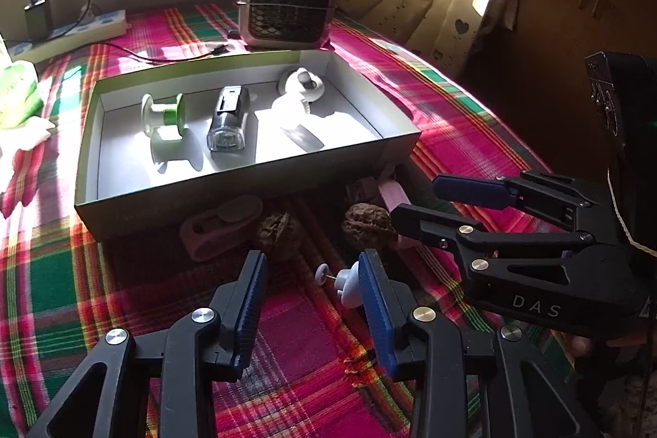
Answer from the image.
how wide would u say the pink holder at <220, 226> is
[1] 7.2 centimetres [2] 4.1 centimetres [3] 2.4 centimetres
3

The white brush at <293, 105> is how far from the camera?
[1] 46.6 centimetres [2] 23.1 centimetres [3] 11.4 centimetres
2

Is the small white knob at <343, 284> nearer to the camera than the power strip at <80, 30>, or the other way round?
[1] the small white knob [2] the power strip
1

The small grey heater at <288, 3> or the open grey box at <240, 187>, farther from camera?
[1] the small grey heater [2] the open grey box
1

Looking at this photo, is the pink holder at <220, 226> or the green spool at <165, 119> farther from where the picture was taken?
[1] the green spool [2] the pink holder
1

